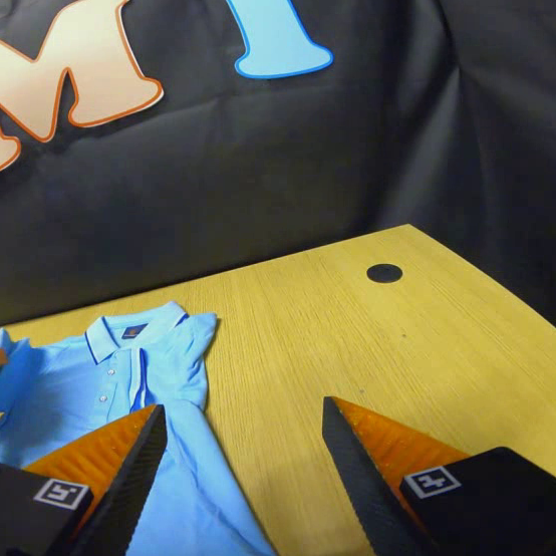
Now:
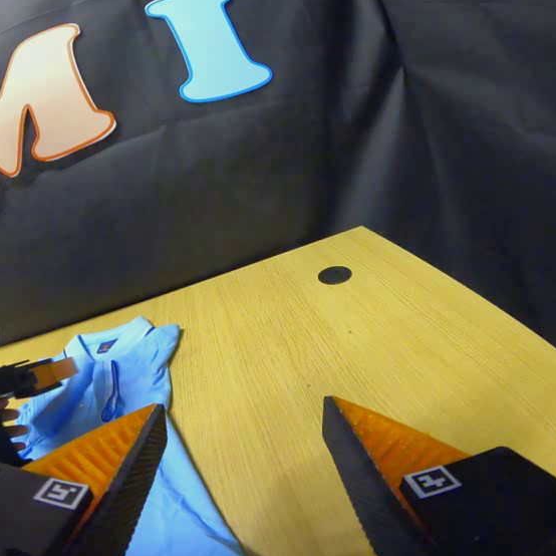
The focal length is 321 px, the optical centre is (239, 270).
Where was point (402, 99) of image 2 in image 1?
[457, 99]
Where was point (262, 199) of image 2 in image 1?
[312, 186]
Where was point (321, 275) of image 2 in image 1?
[370, 272]
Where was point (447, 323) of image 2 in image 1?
[499, 333]
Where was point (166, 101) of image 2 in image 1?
[219, 74]
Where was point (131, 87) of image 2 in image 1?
[183, 57]
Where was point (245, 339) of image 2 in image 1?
[290, 335]
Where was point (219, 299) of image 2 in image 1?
[259, 289]
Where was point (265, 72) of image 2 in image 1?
[325, 55]
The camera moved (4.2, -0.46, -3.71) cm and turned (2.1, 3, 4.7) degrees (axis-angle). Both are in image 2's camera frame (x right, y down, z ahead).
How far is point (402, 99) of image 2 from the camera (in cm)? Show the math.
In image 1: (457, 99)
Lens distortion: too large to triangulate
Depth by eye ≈ 54.9 cm
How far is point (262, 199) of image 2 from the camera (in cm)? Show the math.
In image 1: (312, 186)
Lens distortion: too large to triangulate
Depth by eye ≈ 56.9 cm
